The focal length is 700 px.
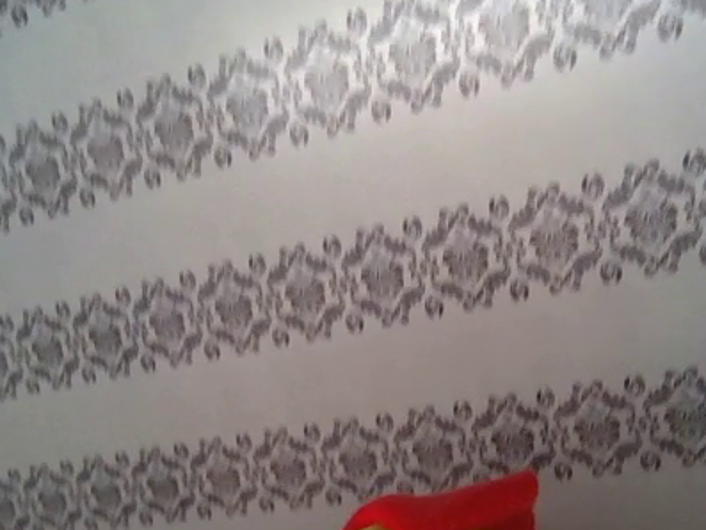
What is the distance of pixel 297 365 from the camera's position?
0.520m

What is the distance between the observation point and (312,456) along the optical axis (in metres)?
0.536

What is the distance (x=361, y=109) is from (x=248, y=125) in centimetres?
8.2

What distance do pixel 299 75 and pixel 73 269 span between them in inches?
9.54

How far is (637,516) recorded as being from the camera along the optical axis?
462 millimetres

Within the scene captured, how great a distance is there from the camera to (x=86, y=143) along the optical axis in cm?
53.0

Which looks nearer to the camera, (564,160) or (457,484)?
(564,160)

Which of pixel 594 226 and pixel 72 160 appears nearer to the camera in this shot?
pixel 594 226

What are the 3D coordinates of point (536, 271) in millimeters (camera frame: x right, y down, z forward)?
(118, 4, 444)

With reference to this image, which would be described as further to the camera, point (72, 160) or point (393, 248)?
point (72, 160)

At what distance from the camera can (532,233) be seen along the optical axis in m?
0.439

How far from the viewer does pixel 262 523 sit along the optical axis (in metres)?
0.568

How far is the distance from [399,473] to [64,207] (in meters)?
0.323

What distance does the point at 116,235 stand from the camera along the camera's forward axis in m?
0.541

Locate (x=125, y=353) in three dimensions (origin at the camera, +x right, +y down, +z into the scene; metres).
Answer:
(-0.179, 0.070, 0.567)

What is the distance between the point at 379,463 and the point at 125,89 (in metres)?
0.325

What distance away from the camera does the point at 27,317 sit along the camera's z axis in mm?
589

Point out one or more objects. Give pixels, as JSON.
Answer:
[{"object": "shirt", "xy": [456, 504]}]
